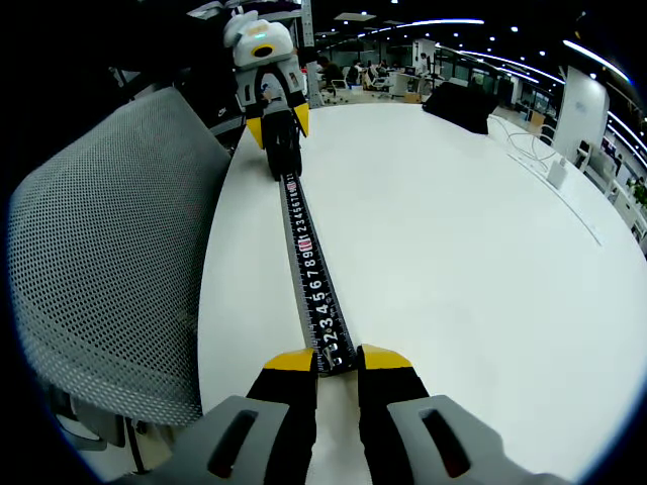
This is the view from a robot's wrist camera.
So how far is the blade @ <311, 284> from the point at <403, 292>?
[a] 4.7 cm
[b] 6.9 cm
[c] 10.2 cm
Answer: [b] 6.9 cm
How much distance separates the camera from the blade @ <311, 284>?
[a] 9.3 cm
[b] 15.3 cm
Answer: [b] 15.3 cm
Taking depth into account, what's the distance between the point at <458, 126> and the point at <249, 363>?
[a] 111.9 cm
[b] 191.5 cm
[c] 65.4 cm
[d] 327.6 cm
Answer: [c] 65.4 cm
